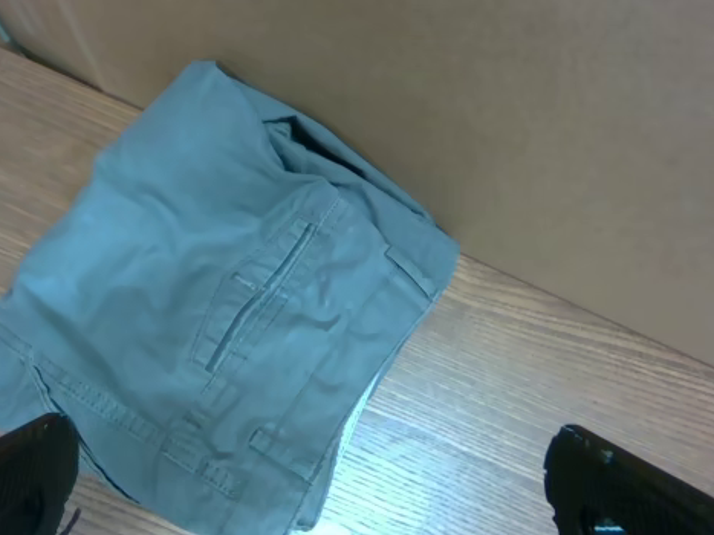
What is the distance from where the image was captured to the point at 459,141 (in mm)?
326

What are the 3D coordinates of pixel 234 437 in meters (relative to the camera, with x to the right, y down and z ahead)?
(-0.076, 0.106, 0.303)

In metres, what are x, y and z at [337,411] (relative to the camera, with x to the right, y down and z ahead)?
(-0.014, 0.098, 0.338)

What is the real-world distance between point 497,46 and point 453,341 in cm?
26.4

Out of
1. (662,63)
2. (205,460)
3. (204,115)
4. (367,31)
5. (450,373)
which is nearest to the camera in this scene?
(662,63)

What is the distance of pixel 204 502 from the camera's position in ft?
0.94

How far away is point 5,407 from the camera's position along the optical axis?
0.28 m

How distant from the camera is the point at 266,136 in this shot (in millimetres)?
339

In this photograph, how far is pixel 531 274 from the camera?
450 millimetres

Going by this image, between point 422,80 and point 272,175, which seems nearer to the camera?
point 422,80

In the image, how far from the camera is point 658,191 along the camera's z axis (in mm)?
305

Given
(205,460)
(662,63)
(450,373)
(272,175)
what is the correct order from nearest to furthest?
(662,63), (205,460), (272,175), (450,373)

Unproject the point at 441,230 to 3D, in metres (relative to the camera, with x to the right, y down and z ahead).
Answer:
(0.071, -0.032, 0.435)

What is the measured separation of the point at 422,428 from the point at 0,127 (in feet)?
1.48

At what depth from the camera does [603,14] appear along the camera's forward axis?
221 mm

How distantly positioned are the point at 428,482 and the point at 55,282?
1.031 ft

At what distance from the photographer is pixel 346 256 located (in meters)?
0.36

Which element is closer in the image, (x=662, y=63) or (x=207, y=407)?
(x=662, y=63)

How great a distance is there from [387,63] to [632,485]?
26.1 centimetres

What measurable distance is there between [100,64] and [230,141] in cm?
17.6

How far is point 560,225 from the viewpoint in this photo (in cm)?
37.0

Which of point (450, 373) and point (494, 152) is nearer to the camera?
point (494, 152)

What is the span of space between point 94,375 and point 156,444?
0.188 ft
